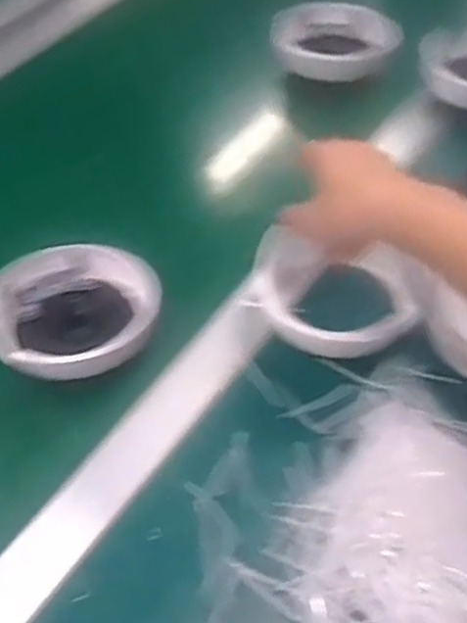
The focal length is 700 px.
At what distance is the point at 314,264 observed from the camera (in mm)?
558

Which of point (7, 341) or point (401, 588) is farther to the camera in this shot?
point (7, 341)

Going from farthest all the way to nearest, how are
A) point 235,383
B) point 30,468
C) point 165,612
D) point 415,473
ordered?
point 30,468
point 235,383
point 415,473
point 165,612

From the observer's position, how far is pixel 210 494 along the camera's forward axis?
431 mm

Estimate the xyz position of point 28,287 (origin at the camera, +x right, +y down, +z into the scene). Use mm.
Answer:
(-155, -16, 535)

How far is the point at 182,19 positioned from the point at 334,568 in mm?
925

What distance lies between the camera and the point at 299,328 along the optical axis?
52.6 centimetres

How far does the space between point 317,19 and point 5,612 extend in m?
0.674

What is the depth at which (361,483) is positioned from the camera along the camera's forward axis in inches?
17.14

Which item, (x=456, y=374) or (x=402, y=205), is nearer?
(x=402, y=205)

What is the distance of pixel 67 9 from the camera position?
3.362ft

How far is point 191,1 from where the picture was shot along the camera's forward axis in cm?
110.3

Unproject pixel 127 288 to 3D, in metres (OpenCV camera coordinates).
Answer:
(-0.080, -0.015, 0.537)

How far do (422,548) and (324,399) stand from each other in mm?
126

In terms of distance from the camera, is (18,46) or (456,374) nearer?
(456,374)

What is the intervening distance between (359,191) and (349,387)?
0.140m

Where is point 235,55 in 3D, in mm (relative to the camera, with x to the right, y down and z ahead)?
(1, -385, 1164)

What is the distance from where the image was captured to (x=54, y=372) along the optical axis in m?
0.498

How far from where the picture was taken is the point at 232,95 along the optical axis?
3.892 ft

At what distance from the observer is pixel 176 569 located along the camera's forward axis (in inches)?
15.49

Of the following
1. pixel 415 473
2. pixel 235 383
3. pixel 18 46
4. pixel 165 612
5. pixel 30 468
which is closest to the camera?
pixel 165 612

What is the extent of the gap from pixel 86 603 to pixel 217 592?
76 millimetres
